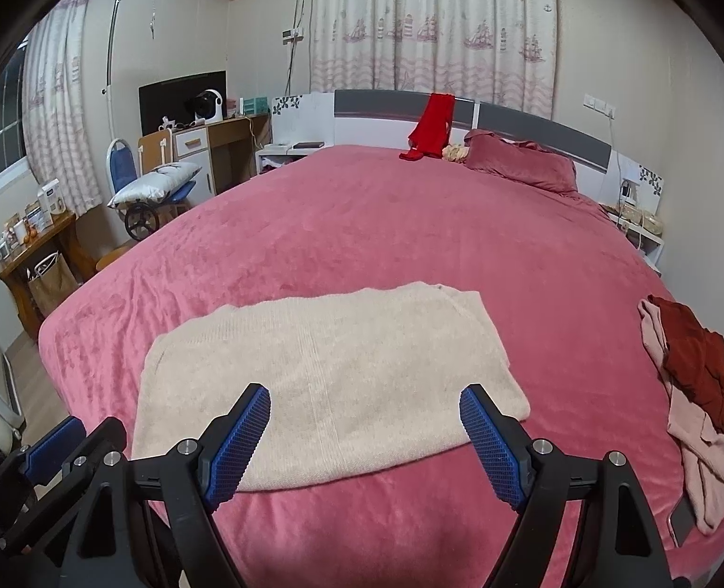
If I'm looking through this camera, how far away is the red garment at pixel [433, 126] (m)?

1.517 m

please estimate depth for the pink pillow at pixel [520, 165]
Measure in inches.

52.4 in

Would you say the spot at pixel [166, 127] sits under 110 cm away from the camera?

no

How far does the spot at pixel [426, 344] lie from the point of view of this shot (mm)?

338 mm

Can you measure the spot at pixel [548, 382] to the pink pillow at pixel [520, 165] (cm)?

148.0 cm

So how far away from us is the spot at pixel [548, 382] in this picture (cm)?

29.4 cm

